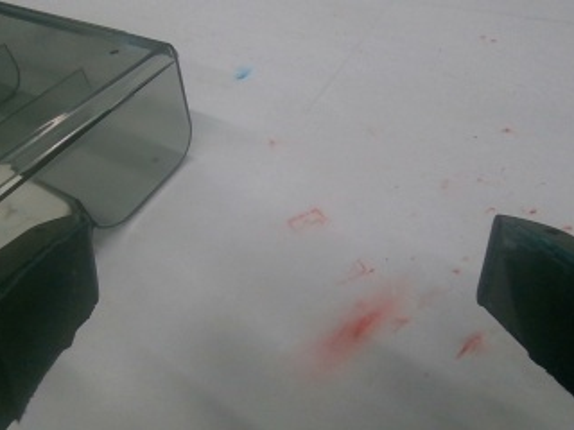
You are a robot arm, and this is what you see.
**Question:** please estimate depth for the spot at 282,146
**Answer:** 174 mm

**Question:** How far is the spot at 282,146 to the spot at 569,205?
**Answer:** 111 mm

**Question:** What's the straight distance from the spot at 40,368 over to the spot at 325,400?
**Answer:** 73 mm

**Question:** I'd like the distance from the camera to the spot at 160,239.
**Answer:** 142 mm

